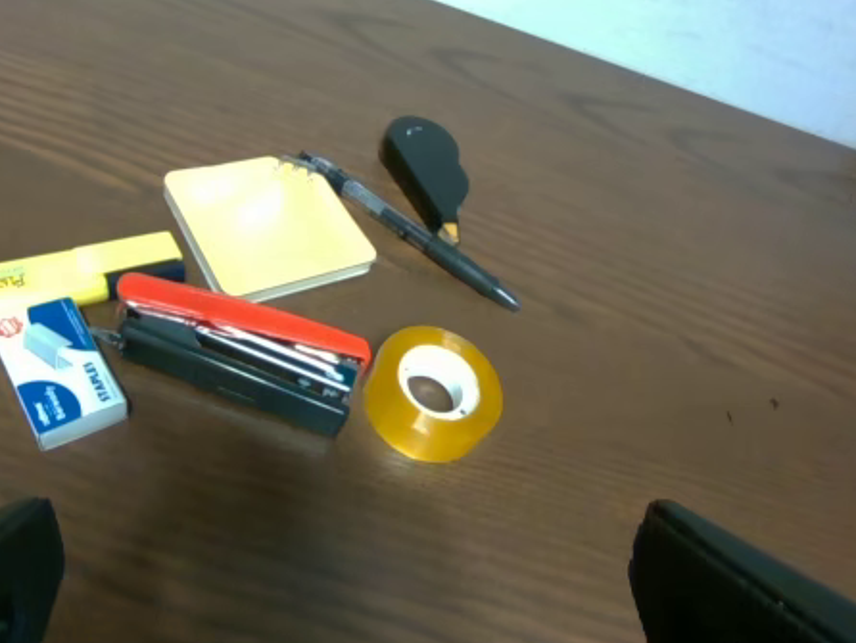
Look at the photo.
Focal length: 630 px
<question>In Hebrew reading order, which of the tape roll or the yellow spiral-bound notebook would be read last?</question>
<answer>the yellow spiral-bound notebook</answer>
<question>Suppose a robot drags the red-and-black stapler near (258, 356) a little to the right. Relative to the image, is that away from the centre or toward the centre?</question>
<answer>toward the centre</answer>
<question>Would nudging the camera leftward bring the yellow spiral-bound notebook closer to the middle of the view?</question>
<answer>yes</answer>
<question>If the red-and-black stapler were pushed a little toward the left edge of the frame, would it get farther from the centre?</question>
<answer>yes</answer>
